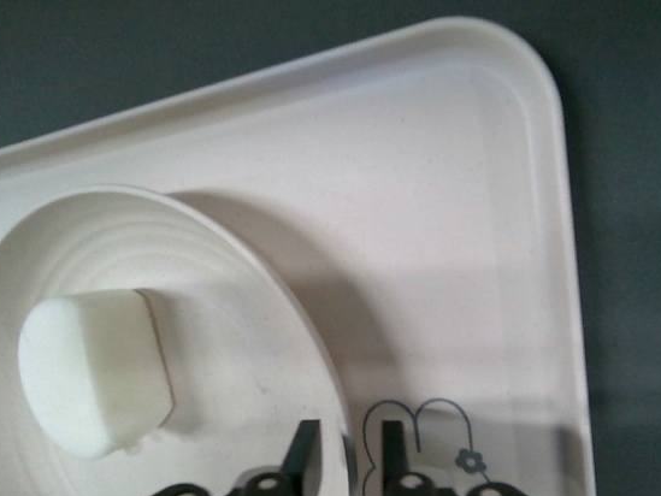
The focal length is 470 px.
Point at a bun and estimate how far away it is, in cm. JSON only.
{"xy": [98, 375], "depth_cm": 16.4}
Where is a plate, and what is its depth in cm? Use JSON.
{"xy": [222, 265], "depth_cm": 17.6}
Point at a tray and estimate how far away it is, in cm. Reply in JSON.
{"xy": [440, 218], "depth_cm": 15.1}
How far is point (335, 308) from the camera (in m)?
0.17
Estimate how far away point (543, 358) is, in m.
0.15
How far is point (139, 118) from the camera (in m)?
0.18
